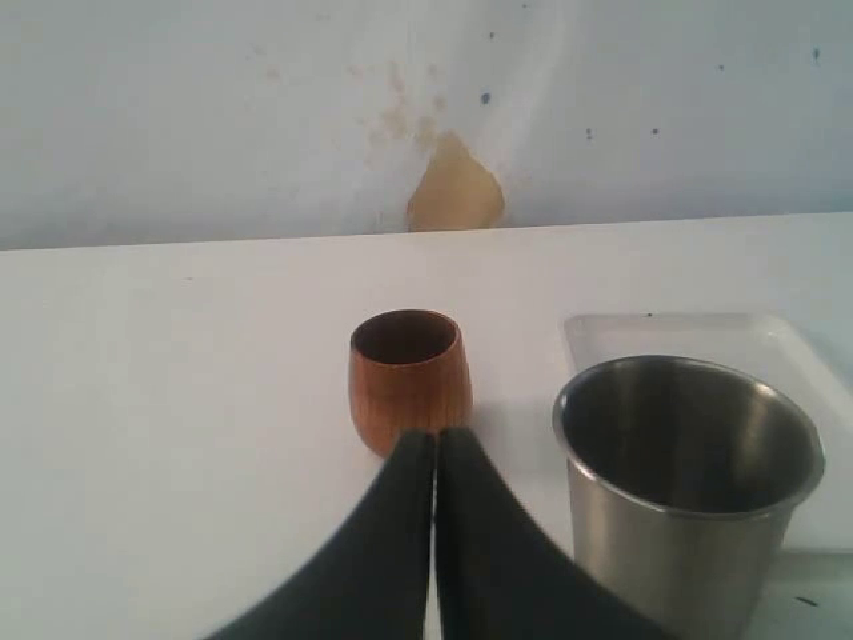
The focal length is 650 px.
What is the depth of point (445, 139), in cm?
67.6
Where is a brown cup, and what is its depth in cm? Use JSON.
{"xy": [409, 378], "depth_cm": 35.5}
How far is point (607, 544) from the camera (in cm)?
26.2
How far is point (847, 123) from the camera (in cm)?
67.1
